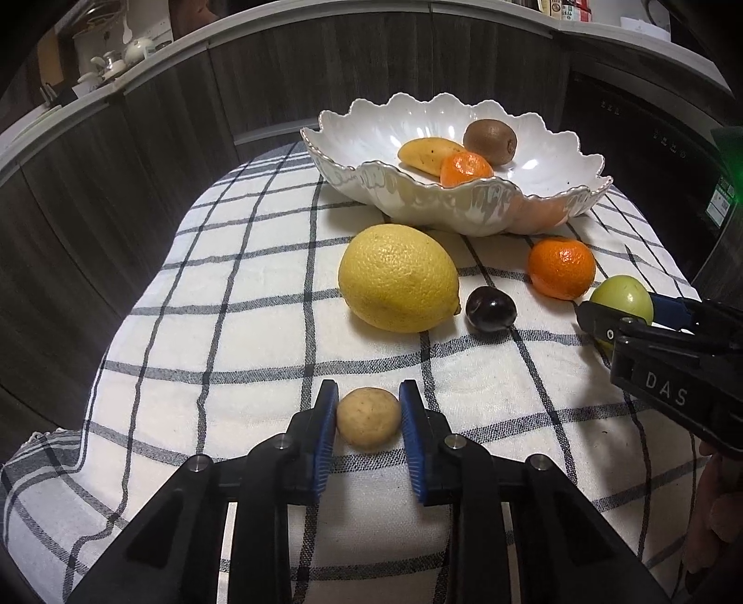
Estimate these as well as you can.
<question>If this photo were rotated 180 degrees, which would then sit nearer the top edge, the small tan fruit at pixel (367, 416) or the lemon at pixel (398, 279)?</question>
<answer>The small tan fruit.</answer>
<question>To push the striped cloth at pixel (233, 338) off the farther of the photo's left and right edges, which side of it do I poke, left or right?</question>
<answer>Left.</answer>
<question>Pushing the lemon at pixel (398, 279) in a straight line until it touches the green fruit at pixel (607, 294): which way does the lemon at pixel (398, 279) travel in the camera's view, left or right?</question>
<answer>Right.</answer>
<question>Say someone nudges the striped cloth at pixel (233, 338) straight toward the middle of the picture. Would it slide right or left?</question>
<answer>Right.</answer>
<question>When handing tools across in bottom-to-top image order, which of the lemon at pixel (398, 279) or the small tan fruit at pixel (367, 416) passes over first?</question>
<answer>The small tan fruit.</answer>
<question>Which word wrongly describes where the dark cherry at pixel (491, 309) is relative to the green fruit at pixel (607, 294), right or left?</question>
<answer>Right.</answer>
